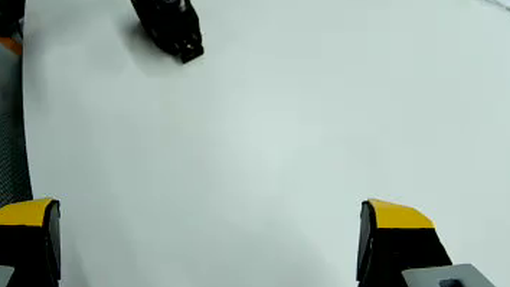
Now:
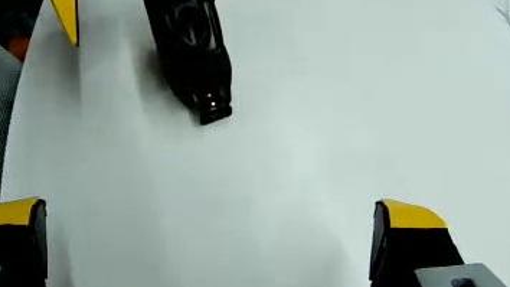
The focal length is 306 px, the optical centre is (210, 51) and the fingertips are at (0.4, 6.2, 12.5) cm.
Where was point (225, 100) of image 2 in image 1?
[197, 41]
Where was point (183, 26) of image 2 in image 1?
out of view
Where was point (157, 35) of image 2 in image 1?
[138, 5]
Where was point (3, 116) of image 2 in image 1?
[12, 101]
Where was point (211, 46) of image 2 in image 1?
[181, 5]
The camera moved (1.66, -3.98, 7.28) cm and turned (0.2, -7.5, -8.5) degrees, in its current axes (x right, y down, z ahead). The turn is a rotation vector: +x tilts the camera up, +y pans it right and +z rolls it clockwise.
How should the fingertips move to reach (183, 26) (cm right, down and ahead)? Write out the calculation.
Match in image 1: out of view, so can't triangulate
Depth ≈ 20.2 cm
Right of the camera = (x − centre x) × depth ÷ focal length = (183 − 210) × 20.2 ÷ 306 = -1.8 cm
Down from the camera = (y − centre y) × depth ÷ focal length = (26 − 51) × 20.2 ÷ 306 = -1.7 cm
From the fingertips = (right, down, depth) − fingertips = (-1.8, -1.7, 20.2) − (0.4, 6.2, 12.5) = (-2.2, -7.9, 7.7) cm
Would the fingertips close on that exact spot? no
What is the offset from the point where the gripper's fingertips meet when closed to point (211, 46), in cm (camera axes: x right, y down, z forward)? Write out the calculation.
Match in image 1: (181, 5)
Lens distortion: small
Without the rotation = (181, 5) rotated by (-0.2, 7.5, 8.5) degrees = (228, 5)
Parallax in y = 5 − 46 = -41 px
Pixels from centre = 5 − 51 = -46 px
Depth = (focal length × move down − pixels from centre × move ahead) ÷ parallax = (306 × (-3.98) − (-46) × 7.28) ÷ (-41) = (-1217.88 − (-334.88)) ÷ (-41) = -883 ÷ (-41) = 21.5 cm
Right of the camera = (x − centre x) × depth ÷ focal length = (211 − 210) × 21.5 ÷ 306 = 0.1 cm
Down from the camera = (y − centre y) × depth ÷ focal length = (46 − 51) × 21.5 ÷ 306 = -0.4 cm
From the fingertips = (right, down, depth) − fingertips = (0.1, -0.4, 21.5) − (0.4, 6.2, 12.5) = (-0.3, -6.6, 9.0) cm
Would the fingertips close on that exact spot? no
